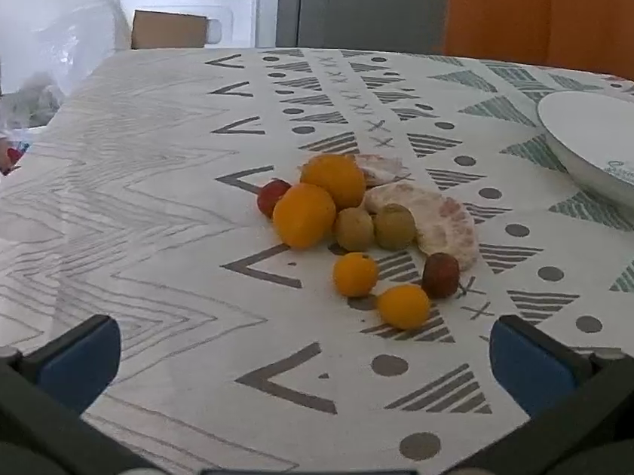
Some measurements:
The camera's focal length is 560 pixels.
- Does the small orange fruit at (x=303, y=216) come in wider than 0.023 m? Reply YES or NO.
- YES.
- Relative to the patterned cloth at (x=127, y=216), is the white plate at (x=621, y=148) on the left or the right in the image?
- Right.
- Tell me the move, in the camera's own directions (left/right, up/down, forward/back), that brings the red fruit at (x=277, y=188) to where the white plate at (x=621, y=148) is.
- Right by 0.325 m / up by 0.039 m / forward by 0.127 m.
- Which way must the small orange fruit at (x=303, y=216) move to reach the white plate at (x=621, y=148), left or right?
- Right.
